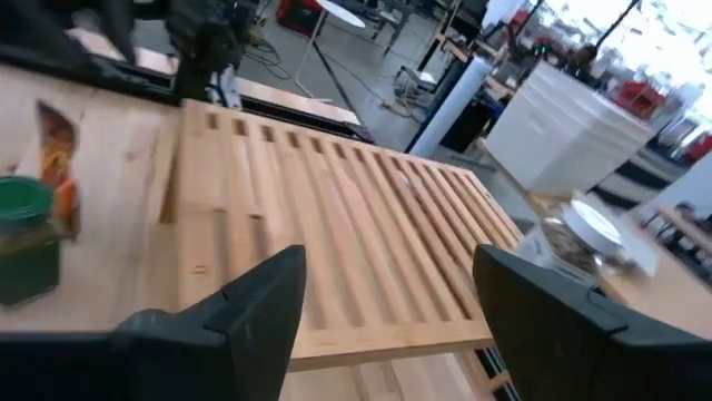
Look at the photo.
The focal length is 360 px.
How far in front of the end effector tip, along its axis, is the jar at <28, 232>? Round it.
0.13 m
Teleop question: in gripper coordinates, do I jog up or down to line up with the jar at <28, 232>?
down
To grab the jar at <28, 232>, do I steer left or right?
left
